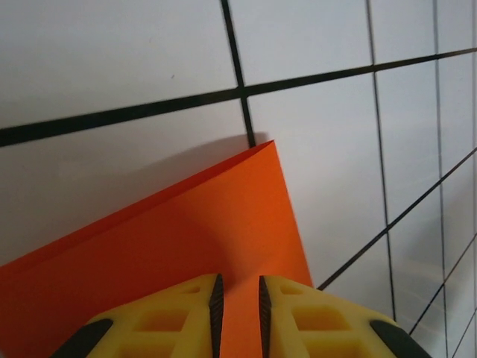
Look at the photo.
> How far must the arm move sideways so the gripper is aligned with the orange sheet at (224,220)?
left by 6 mm
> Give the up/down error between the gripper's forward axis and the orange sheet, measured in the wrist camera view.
up by 16 mm
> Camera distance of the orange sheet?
99 mm
